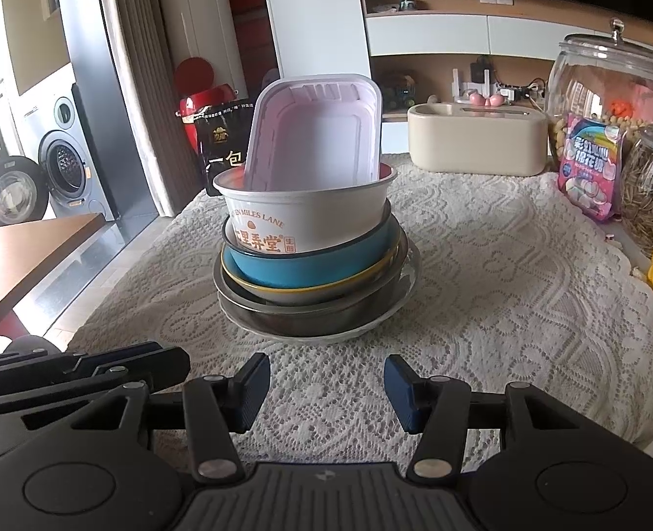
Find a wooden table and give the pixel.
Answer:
(3, 258)

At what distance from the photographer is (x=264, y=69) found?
70.68 inches

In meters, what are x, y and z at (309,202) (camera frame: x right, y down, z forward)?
(-0.011, -0.040, 0.231)

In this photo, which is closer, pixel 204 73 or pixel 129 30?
pixel 129 30

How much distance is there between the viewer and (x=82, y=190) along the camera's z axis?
68.60 inches

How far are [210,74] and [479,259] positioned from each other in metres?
1.629

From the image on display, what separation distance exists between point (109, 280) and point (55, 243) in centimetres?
113.4

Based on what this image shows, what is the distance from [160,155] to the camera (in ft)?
4.987

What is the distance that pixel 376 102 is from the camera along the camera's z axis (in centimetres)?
28.8

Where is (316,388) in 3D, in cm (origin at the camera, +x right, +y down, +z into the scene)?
(-0.7, 9.4, 26.8)

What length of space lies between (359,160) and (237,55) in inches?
67.50

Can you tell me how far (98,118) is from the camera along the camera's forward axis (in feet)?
4.849

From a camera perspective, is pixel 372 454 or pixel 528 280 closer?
pixel 372 454

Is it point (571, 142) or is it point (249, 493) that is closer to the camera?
point (249, 493)

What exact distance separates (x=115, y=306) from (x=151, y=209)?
1531mm

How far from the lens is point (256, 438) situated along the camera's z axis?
23.6cm

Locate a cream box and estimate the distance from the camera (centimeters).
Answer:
(478, 141), 52.6 centimeters

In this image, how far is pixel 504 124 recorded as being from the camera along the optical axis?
494 millimetres

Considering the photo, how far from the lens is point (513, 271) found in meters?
0.346
